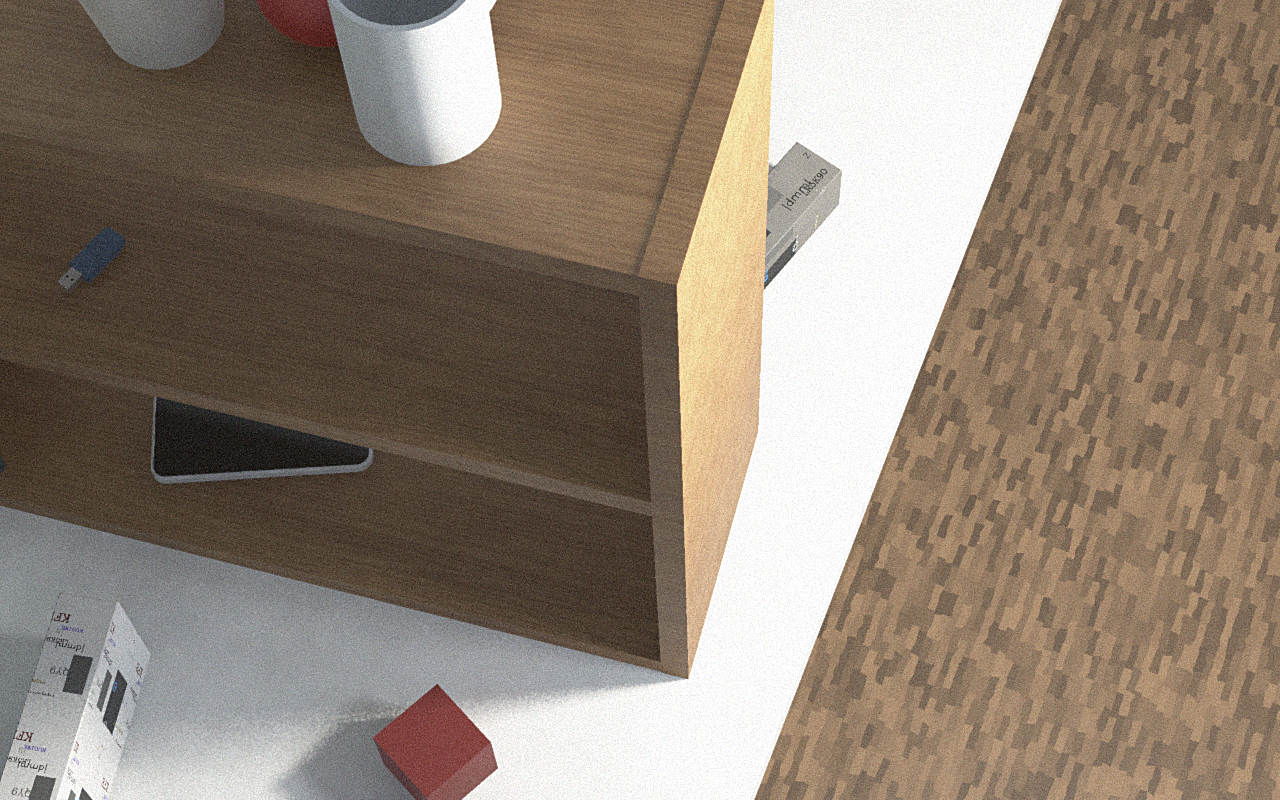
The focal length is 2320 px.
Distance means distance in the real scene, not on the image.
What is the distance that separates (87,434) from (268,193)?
1.750 ft

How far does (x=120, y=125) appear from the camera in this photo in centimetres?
105.0

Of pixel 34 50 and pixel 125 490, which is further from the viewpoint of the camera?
pixel 125 490

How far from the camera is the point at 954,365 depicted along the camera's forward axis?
2.442 meters

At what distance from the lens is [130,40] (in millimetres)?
1037

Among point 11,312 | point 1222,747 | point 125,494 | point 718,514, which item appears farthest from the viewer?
point 1222,747

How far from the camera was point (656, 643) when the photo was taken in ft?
4.717

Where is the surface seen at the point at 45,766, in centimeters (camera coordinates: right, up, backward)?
(-34.3, -21.1, -133.7)

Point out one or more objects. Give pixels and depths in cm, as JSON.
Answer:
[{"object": "block", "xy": [436, 749], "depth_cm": 137.7}]

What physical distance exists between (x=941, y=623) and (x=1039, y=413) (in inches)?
10.20

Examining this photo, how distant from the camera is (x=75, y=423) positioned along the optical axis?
4.982 feet

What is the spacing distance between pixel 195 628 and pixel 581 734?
10.08 inches

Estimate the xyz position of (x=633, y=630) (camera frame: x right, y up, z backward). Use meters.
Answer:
(-0.004, -0.143, -1.442)

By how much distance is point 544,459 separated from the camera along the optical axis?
4.043 feet

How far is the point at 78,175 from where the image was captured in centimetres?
132.2

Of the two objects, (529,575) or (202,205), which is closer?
(202,205)

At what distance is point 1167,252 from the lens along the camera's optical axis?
2.496 metres

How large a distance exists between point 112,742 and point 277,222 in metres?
0.347
